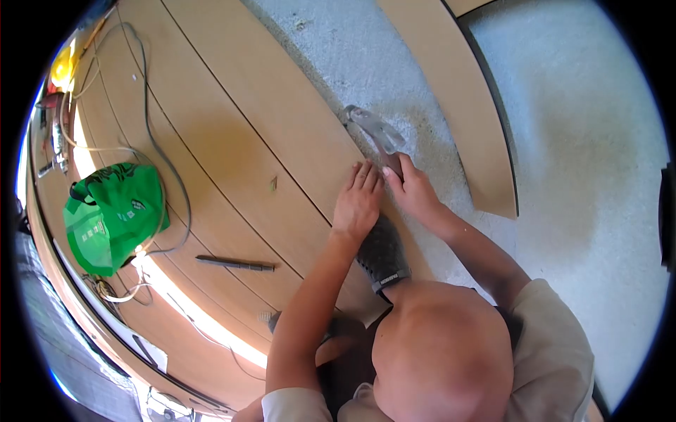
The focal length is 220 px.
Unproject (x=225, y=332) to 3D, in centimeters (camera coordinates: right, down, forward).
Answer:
(-42.3, 40.6, 59.6)

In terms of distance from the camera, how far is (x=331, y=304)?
1.100ft

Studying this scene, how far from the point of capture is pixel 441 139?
0.48 metres

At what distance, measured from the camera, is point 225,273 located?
1.671 ft

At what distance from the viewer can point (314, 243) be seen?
0.52 metres

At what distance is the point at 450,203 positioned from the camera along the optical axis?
0.55m

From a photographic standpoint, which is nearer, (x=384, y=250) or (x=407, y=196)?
(x=407, y=196)

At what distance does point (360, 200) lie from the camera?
411mm

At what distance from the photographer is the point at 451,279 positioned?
668mm

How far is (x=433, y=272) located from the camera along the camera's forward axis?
63.9 cm

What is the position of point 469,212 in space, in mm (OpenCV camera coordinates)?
(368, -13, 571)

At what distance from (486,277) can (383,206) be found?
0.28m

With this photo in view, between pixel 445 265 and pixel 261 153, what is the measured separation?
623 mm

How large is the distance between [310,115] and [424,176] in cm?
25.7

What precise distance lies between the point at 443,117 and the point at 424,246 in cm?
36.0

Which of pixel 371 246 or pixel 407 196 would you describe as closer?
pixel 407 196

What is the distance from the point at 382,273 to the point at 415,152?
0.964 ft

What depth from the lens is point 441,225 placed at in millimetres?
376

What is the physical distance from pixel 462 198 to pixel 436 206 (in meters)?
0.23

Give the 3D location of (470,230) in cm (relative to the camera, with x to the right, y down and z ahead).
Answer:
(24.2, 2.7, 37.0)
